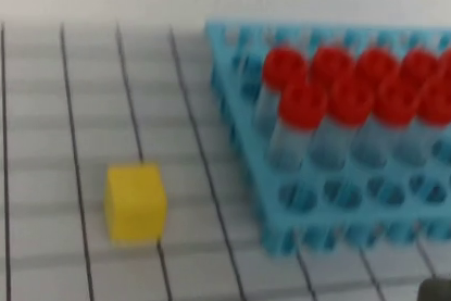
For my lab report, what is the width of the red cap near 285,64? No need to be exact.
1 inch
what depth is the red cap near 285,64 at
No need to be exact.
18 inches
